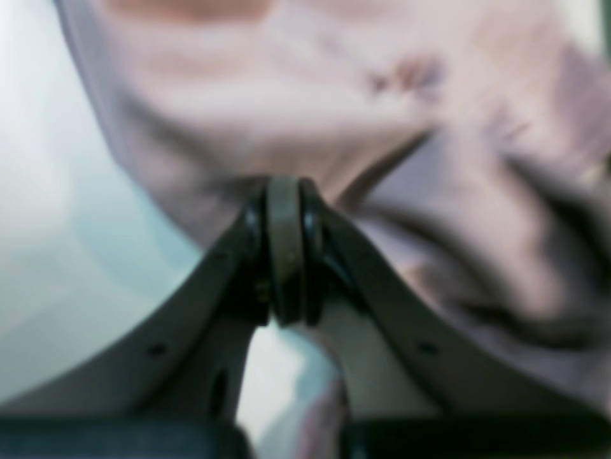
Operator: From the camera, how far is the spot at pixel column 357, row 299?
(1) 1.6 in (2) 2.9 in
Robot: (2) 2.9 in
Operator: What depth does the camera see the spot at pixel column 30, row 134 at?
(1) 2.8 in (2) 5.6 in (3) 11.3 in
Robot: (2) 5.6 in
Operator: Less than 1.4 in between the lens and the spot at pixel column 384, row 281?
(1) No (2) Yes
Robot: (1) No
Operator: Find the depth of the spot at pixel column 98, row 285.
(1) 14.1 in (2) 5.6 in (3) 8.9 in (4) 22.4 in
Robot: (2) 5.6 in
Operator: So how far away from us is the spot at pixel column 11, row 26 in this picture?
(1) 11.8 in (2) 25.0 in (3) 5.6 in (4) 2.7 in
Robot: (3) 5.6 in
